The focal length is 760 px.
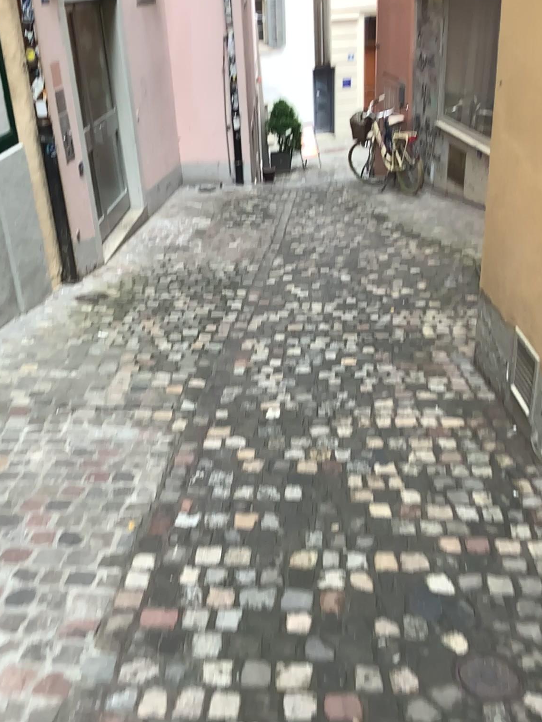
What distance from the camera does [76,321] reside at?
4.74 meters

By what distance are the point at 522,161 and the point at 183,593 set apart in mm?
2174

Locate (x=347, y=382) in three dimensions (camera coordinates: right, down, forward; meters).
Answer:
(0.38, 0.11, 3.78)

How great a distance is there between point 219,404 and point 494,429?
1255 millimetres

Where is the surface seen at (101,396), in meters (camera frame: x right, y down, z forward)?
(-0.83, 0.17, 3.69)

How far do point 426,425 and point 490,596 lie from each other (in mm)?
1116

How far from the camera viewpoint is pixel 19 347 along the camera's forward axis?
430 centimetres

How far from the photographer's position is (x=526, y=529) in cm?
267

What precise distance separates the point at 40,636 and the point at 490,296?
8.67 feet

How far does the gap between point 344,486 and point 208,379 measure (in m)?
1.18

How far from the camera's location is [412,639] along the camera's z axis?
217cm

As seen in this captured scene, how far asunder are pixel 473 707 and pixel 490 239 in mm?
2341

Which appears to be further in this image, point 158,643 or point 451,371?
point 451,371

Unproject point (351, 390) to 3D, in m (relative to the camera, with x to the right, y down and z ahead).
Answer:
(0.39, 0.14, 3.70)

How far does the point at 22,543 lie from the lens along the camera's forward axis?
259cm

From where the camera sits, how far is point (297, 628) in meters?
2.21

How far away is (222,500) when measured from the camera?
2.80 metres

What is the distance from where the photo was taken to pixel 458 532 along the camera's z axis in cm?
265

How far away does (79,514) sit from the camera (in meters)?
2.75
